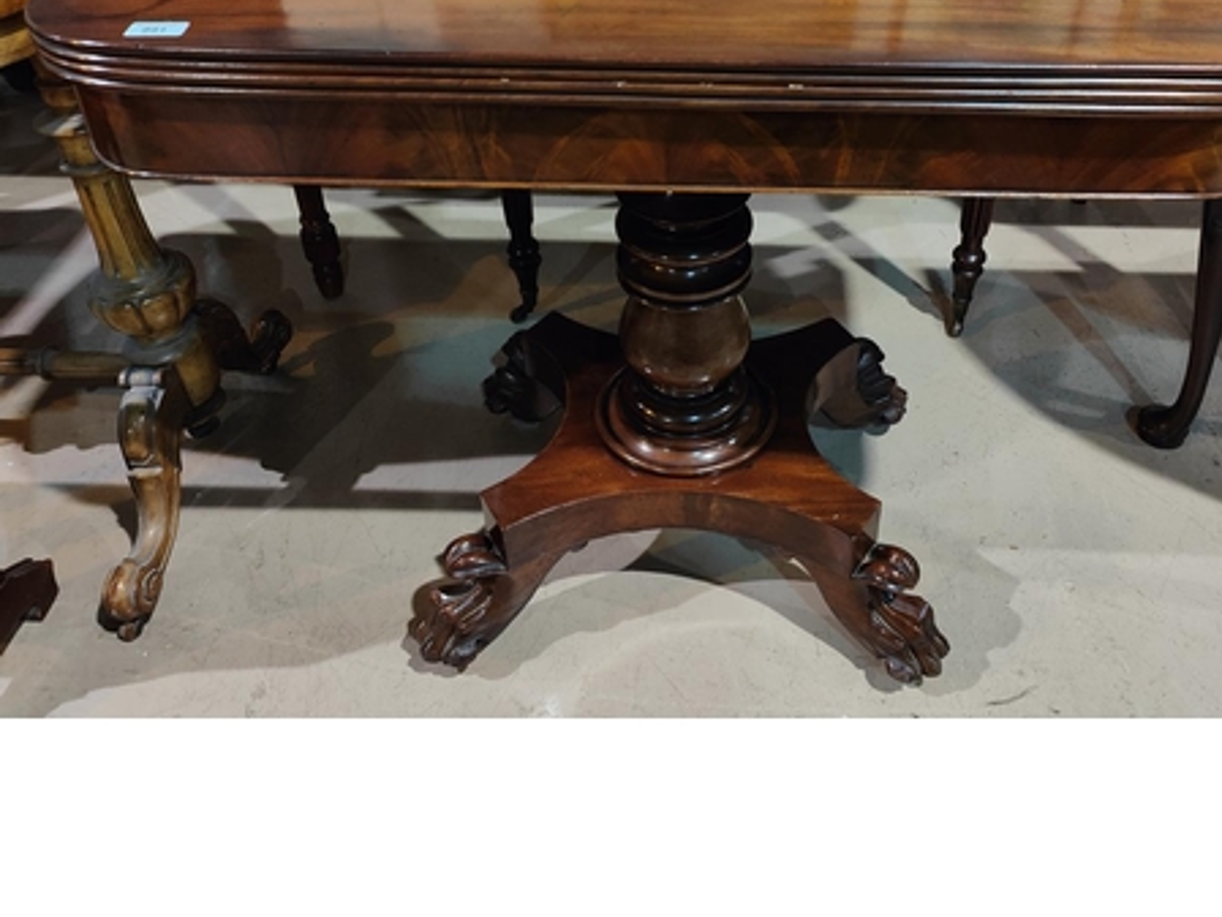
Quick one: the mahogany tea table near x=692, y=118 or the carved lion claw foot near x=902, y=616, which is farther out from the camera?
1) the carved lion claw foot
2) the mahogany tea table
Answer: 1) the carved lion claw foot
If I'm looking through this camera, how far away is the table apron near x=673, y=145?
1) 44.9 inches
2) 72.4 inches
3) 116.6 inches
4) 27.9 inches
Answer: 1) 44.9 inches
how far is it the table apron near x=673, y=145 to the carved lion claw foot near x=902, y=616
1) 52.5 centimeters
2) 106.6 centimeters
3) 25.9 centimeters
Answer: 1) 52.5 centimeters
